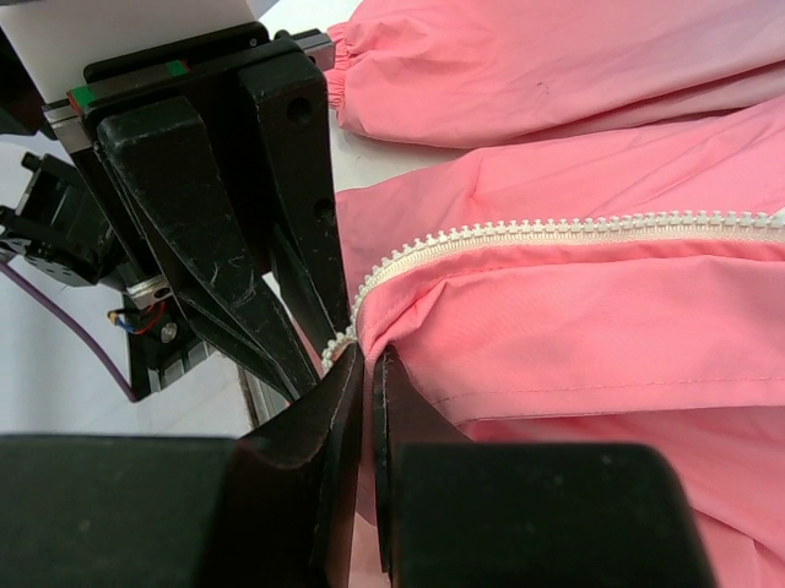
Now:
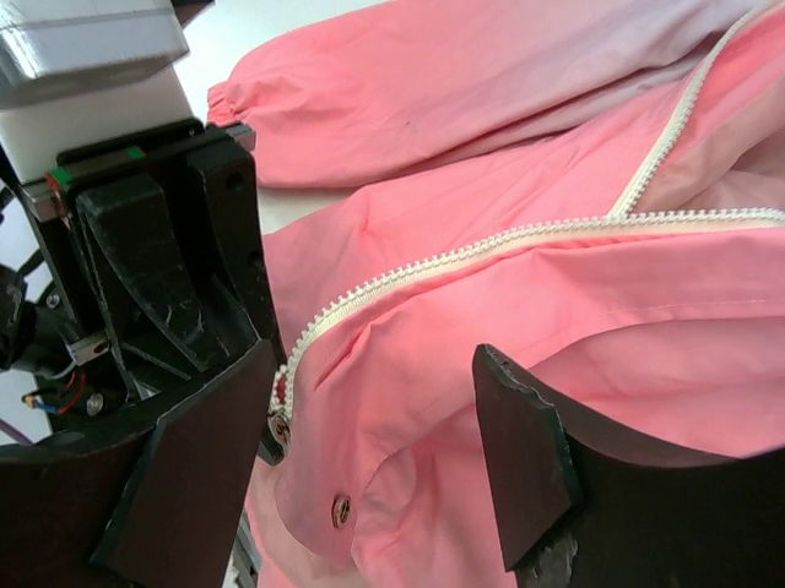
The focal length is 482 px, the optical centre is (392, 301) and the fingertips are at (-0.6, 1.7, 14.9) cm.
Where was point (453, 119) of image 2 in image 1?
[596, 83]
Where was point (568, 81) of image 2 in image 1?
[762, 44]
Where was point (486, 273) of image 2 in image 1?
[621, 266]
